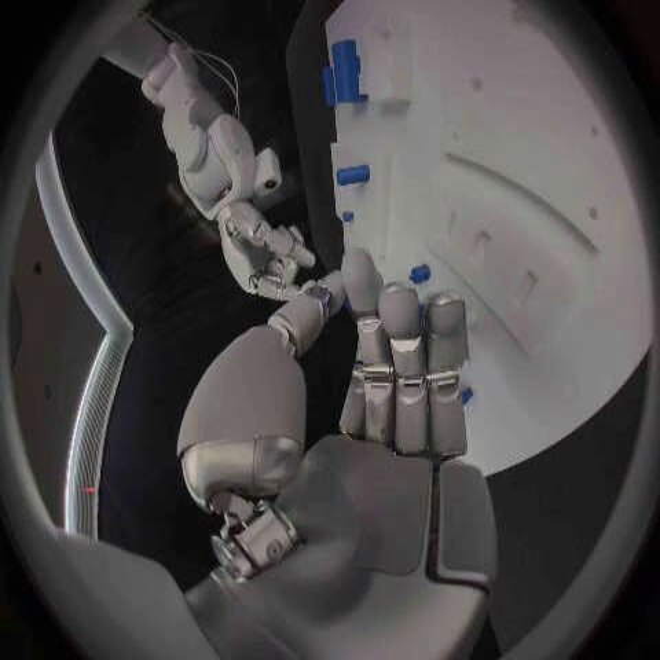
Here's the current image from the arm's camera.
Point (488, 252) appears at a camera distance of 9.3 cm.
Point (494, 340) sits 11.2 cm from the camera.
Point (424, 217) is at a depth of 14.7 cm.
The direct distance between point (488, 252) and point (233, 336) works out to 105.9 cm.
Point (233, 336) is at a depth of 93.1 cm.
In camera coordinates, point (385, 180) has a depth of 17.4 cm.
